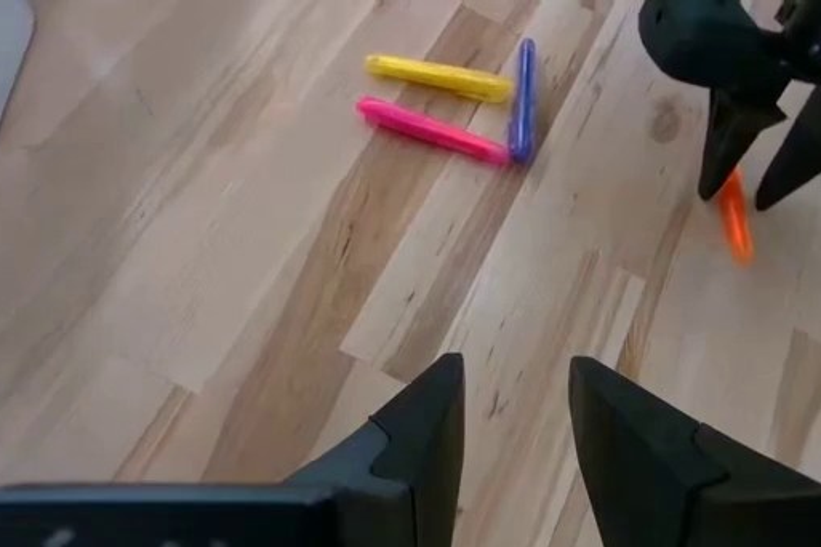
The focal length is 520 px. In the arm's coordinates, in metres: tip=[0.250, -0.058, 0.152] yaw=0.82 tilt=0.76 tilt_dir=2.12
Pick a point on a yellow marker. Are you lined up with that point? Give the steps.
Yellow marker: pixel (477, 85)
Spot straight below the gripper: (423, 446)
Offset right in the image ≈ 0.020 m
Offset up in the image ≈ 0.202 m
Image right, in the arm's axes = (cos(yaw), sin(yaw)) = (cos(0.82), sin(0.82)) = (0.682, 0.731)
Image up, in the arm's axes = (-sin(yaw), cos(yaw)) = (-0.731, 0.682)
Move = offset right * image right + offset up * image up = 0.020 * (0.682, 0.731) + 0.202 * (-0.731, 0.682) = (-0.134, 0.152) m
Target = tip + move = (0.250, -0.058) + (-0.134, 0.152) = (0.116, 0.094) m
Length of the move = sqrt((-0.134)^2 + 0.152^2) = 0.203 m
Lined up (within 0.02 m)? 0.203 >= 0.02, so no
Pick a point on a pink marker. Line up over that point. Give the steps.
Pink marker: pixel (391, 117)
Spot straight below the gripper: (423, 446)
Offset right in the image ≈ -0.028 m
Offset up in the image ≈ 0.174 m
Image right, in the arm's axes = (cos(yaw), sin(yaw)) = (cos(0.82), sin(0.82)) = (0.682, 0.731)
Image up, in the arm's axes = (-sin(yaw), cos(yaw)) = (-0.731, 0.682)
Move = offset right * image right + offset up * image up = -0.028 * (0.682, 0.731) + 0.174 * (-0.731, 0.682) = (-0.146, 0.098) m
Target = tip + move = (0.250, -0.058) + (-0.146, 0.098) = (0.104, 0.040) m
Length of the move = sqrt((-0.146)^2 + 0.098^2) = 0.176 m
Lined up to begin with (within 0.02 m)? 0.176 >= 0.02, so no
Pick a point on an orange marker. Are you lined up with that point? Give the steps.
Orange marker: pixel (728, 197)
Spot straight below the gripper: (423, 446)
Offset right in the image ≈ 0.178 m
Offset up in the image ≈ 0.149 m
Image right, in the arm's axes = (cos(yaw), sin(yaw)) = (cos(0.82), sin(0.82)) = (0.682, 0.731)
Image up, in the arm's axes = (-sin(yaw), cos(yaw)) = (-0.731, 0.682)
Move = offset right * image right + offset up * image up = 0.178 * (0.682, 0.731) + 0.149 * (-0.731, 0.682) = (0.012, 0.232) m
Target = tip + move = (0.250, -0.058) + (0.012, 0.232) = (0.262, 0.174) m
Length of the move = sqrt(0.012^2 + 0.232^2) = 0.232 m
Lined up (within 0.02 m)? 0.232 >= 0.02, so no
